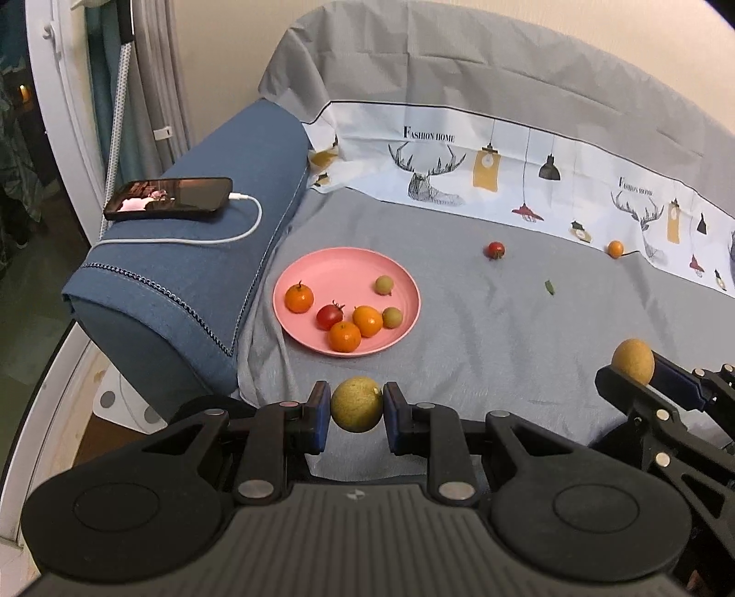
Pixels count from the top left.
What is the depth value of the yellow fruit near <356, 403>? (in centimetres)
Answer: 12.5 centimetres.
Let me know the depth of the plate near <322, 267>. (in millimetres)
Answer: 515 millimetres.
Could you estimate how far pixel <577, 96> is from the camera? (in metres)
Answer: 0.599 metres.
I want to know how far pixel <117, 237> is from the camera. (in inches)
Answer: 12.1 inches.
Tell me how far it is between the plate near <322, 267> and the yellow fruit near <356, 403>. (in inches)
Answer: 16.0 inches.
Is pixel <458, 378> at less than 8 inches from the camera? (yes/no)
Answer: No.
